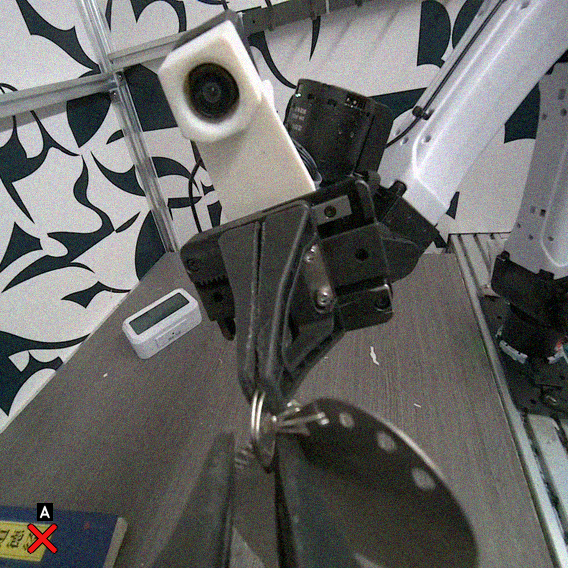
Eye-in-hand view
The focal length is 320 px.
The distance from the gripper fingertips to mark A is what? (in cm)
~41.9 centimetres.
